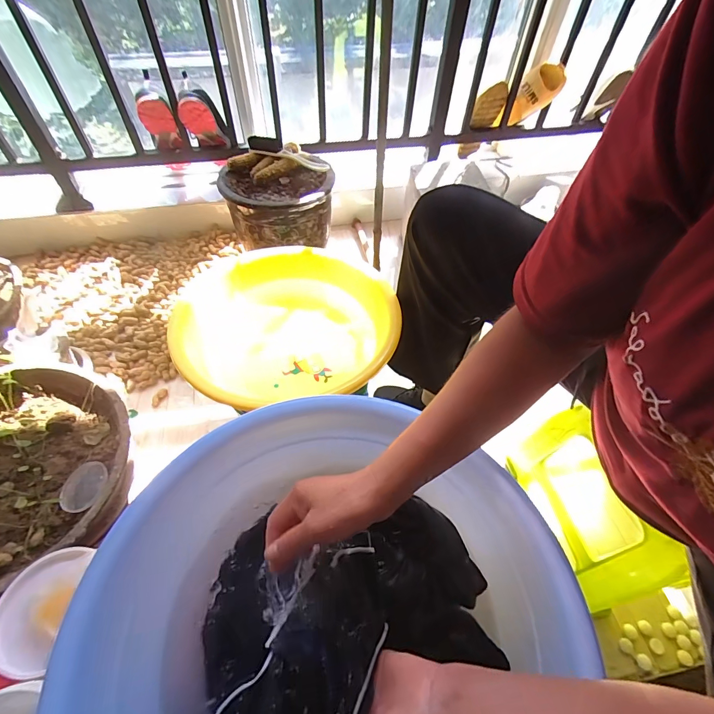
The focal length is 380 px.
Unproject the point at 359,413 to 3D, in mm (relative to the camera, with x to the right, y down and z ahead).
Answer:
(3, 63, 418)

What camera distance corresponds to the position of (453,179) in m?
1.055

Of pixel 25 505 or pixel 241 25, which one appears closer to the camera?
pixel 25 505

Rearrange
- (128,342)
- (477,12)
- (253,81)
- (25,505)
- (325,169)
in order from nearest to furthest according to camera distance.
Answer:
(25,505)
(325,169)
(128,342)
(477,12)
(253,81)

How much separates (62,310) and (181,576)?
3.013 feet

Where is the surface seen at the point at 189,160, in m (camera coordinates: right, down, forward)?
(-0.486, -0.573, 1.091)

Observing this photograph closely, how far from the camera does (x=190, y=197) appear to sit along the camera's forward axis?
4.085 ft

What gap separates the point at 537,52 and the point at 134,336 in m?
1.368

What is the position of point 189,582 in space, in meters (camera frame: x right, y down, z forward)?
(-0.173, 0.234, 0.389)

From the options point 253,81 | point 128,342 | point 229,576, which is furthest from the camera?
point 253,81

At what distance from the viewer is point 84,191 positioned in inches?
43.60

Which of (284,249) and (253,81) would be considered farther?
(253,81)

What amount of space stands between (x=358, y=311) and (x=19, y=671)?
0.604 m

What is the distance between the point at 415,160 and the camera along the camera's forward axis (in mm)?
1238

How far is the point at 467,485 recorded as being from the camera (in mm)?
402

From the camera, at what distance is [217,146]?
107.8 centimetres

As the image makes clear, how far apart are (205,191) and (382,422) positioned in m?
1.152

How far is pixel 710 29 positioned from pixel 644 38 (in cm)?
140.5

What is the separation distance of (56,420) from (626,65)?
5.524 ft

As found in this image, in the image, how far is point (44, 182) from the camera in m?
1.053

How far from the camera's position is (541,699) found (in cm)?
23.6

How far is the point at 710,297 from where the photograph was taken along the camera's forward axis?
0.578 feet
